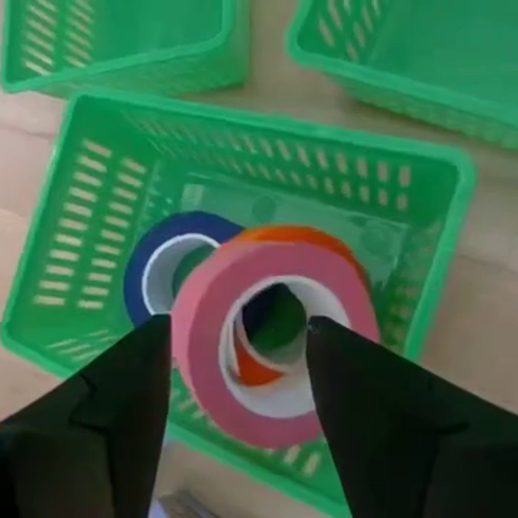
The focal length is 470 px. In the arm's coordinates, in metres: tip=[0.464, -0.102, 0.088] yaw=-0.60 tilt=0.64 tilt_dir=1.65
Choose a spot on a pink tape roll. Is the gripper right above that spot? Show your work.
Pink tape roll: pixel (274, 341)
Spot straight below the gripper: (324, 330)
Error right in the picture ≈ -0.020 m
Error up in the picture ≈ -0.005 m
Picture right, in the arm's axes = (cos(yaw), sin(yaw)) = (cos(-0.60), sin(-0.60)) = (0.825, -0.565)
Picture up, in the arm's axes = (-sin(yaw), cos(yaw)) = (0.565, 0.825)
Move = error right × picture right + error up × picture up = -0.020 × (0.825, -0.565) + (-0.005) × (0.565, 0.825) = (-0.019, 0.007) m
Goal = tip + move = (0.464, -0.102) + (-0.019, 0.007) = (0.445, -0.095) m
Distance to move = √((-0.019)² + 0.007²) = 0.02025 m
Lined up (within 0.02 m)? 0.02025 ≥ 0.02, so no
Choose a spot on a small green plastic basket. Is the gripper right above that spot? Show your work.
Small green plastic basket: pixel (88, 187)
Spot straight below the gripper: (324, 330)
Error right in the picture ≈ -0.093 m
Error up in the picture ≈ 0.061 m
Picture right, in the arm's axes = (cos(yaw), sin(yaw)) = (cos(-0.60), sin(-0.60)) = (0.825, -0.565)
Picture up, in the arm's axes = (-sin(yaw), cos(yaw)) = (0.565, 0.825)
Move = error right × picture right + error up × picture up = -0.093 × (0.825, -0.565) + 0.061 × (0.565, 0.825) = (-0.042, 0.103) m
Goal = tip + move = (0.464, -0.102) + (-0.042, 0.103) = (0.422, 0.001) m
Distance to move = √((-0.042)² + 0.103²) = 0.111 m
Lined up (within 0.02 m)? 0.111 ≥ 0.02, so no
